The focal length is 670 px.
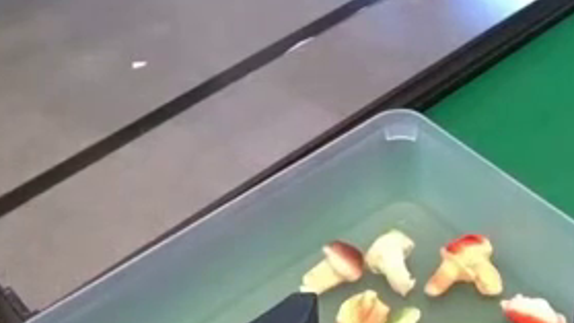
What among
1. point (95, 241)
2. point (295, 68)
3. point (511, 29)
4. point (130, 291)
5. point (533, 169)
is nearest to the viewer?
point (130, 291)

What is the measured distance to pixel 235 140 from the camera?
1.81m

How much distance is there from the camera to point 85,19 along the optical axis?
2402 millimetres

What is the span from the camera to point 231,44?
2.15 metres

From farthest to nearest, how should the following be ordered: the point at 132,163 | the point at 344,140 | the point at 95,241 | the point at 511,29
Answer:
1. the point at 132,163
2. the point at 95,241
3. the point at 511,29
4. the point at 344,140

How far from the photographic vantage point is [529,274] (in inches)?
14.07

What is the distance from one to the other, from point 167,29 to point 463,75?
186.9cm

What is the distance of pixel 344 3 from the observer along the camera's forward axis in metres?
2.21

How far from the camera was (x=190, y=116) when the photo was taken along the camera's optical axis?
191.9 cm

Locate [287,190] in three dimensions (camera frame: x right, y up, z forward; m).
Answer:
(0.001, -0.017, 0.377)

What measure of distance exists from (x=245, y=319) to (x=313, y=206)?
76 mm

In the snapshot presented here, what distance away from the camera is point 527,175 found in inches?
16.99

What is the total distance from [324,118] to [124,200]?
0.56 metres

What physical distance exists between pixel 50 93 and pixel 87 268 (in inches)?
29.64

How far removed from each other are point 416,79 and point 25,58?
79.23 inches

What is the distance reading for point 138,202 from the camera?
169.8 centimetres

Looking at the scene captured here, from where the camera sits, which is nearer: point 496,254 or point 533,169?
point 496,254

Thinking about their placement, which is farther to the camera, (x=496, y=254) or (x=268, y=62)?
(x=268, y=62)

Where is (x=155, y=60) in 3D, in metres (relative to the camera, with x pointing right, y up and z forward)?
(-0.395, 0.306, 2.150)

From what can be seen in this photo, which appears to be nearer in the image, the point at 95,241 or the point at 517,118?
the point at 517,118

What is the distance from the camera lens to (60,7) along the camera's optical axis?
248.6cm

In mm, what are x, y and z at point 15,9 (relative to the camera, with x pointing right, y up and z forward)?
(-941, 529, 2523)

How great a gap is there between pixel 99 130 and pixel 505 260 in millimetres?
1700
